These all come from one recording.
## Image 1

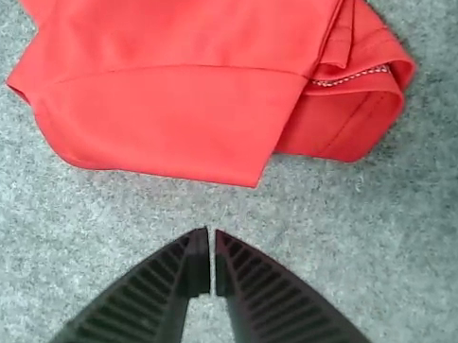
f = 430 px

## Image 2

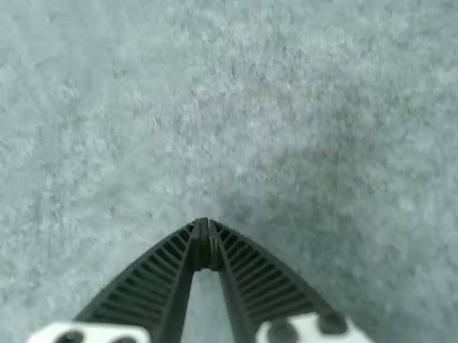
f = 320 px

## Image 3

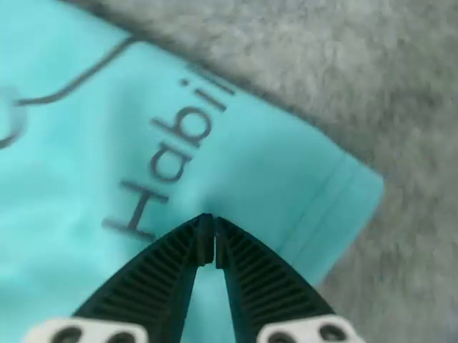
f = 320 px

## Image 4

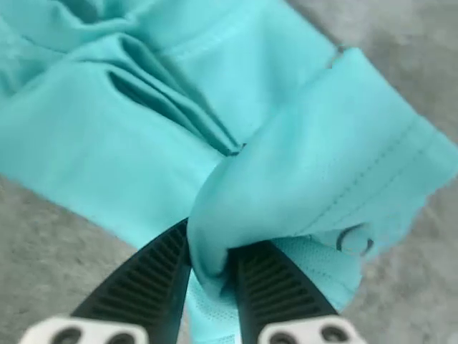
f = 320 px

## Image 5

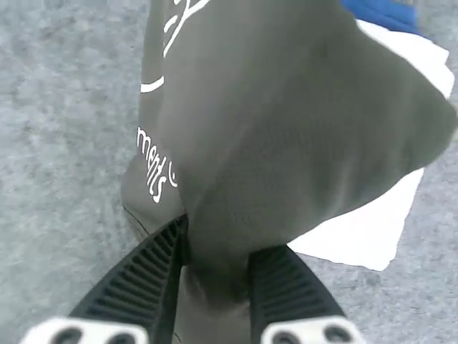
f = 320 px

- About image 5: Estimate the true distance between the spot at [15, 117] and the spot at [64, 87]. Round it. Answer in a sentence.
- The distance from the spot at [15, 117] to the spot at [64, 87] is 4 centimetres.
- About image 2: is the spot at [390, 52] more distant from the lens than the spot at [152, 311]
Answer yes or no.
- yes
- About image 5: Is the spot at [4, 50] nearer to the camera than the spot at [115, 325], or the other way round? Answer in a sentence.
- Between the spot at [4, 50] and the spot at [115, 325], the nearer to the camera turns out to be the spot at [115, 325].
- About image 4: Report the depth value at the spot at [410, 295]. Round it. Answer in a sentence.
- The spot at [410, 295] lies at roughly 19 centimetres from the camera.
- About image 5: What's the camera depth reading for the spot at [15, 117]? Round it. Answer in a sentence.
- The estimated depth of the spot at [15, 117] from the camera is 23 centimetres.
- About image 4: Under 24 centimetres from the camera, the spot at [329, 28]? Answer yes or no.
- yes
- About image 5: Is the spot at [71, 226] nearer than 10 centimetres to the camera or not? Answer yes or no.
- no
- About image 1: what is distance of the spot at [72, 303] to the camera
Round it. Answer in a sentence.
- Looking through the camera, the spot at [72, 303] is about 24 centimetres away.
